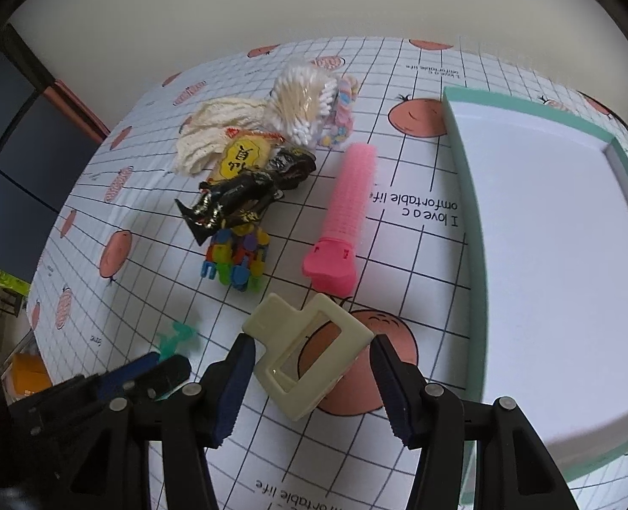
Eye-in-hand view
Let me know the depth of the surface at (364, 475). Answer in mm. Return JSON.
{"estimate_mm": 110}
Let me know the depth of the surface at (206, 209). Answer in mm. Return JSON.
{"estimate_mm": 160}
Let me know the depth of the surface at (441, 197). Answer in mm. Return JSON.
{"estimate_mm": 169}
Let me know the depth of the surface at (432, 210). Answer in mm. Return JSON.
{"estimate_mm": 167}
Let me know the depth of the surface at (428, 324). Answer in mm. Return JSON.
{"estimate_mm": 139}
Let me know the depth of the surface at (352, 422). Answer in mm. Return JSON.
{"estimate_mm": 127}
How far off is the surface at (441, 197) from the surface at (360, 493)? Answer in mm. Return JSON.
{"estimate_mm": 203}
